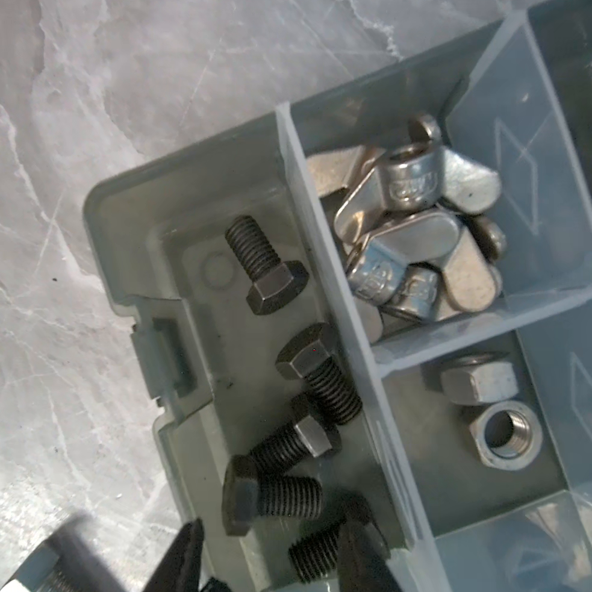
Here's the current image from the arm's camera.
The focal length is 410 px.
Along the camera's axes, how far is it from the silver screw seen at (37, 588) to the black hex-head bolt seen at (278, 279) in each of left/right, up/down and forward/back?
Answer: 8.9 cm right; 10.7 cm up; 1.0 cm back
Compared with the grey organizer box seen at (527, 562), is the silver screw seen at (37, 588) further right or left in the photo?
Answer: Left
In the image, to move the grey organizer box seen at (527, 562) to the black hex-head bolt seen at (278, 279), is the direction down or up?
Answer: Up
